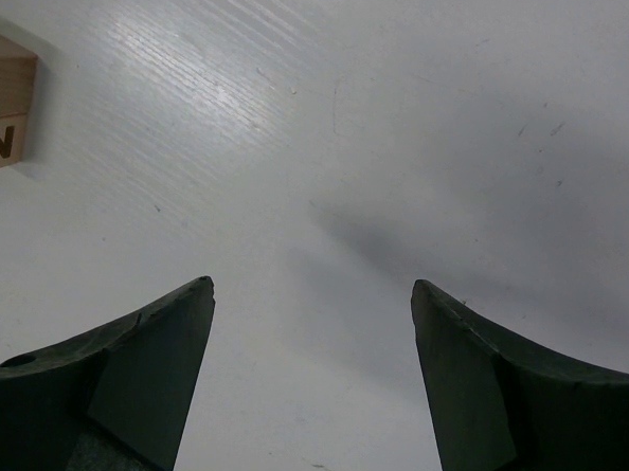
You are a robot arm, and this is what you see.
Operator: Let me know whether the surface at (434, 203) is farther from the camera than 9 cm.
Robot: yep
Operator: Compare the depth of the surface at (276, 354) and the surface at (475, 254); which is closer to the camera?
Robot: the surface at (475, 254)
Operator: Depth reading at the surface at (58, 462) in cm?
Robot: 7.0 cm
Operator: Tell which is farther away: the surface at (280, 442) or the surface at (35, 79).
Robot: the surface at (280, 442)
